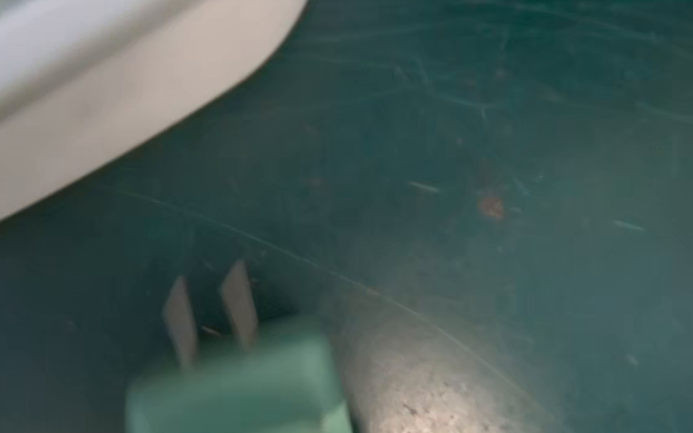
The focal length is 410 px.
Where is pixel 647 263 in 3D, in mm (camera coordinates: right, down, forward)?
(70, 11, 113)

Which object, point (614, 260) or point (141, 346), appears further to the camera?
point (614, 260)

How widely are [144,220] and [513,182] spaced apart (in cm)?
8.9

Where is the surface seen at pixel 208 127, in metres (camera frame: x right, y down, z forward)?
(-0.033, -0.020, 0.095)

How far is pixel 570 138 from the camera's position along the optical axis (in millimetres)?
110

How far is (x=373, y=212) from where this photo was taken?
10.2 centimetres

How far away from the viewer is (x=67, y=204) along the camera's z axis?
8.8 centimetres

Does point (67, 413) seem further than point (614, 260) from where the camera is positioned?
No

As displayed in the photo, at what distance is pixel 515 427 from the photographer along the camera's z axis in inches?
4.21

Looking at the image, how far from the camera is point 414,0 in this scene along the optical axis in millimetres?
104

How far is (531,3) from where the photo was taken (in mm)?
109

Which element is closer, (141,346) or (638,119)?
(141,346)

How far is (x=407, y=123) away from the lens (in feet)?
0.339

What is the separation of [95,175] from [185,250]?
0.090ft

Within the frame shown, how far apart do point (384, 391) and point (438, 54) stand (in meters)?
0.077

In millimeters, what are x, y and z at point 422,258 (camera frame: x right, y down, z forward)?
(17, 10, 103)

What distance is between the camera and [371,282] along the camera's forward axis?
0.101m

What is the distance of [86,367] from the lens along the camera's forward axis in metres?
0.088

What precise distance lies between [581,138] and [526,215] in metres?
0.022

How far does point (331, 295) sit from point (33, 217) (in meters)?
0.074

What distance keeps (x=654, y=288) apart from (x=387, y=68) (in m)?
0.081
